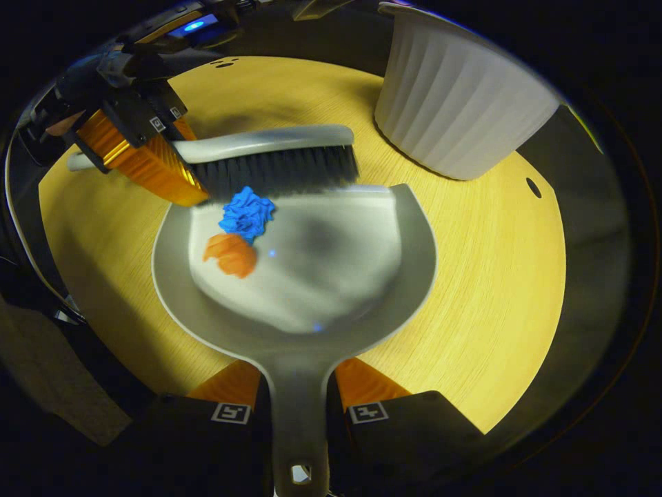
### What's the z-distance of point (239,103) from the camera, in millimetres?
247 millimetres, roughly.

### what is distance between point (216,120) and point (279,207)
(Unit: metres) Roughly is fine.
About 0.21 metres, straight-line.

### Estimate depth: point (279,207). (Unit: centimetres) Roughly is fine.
Estimated at 18 centimetres.

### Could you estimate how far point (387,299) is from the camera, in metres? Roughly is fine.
Maybe 0.15 metres.

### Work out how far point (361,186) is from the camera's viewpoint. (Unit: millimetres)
Roughly 183 millimetres.

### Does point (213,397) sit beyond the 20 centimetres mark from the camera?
no

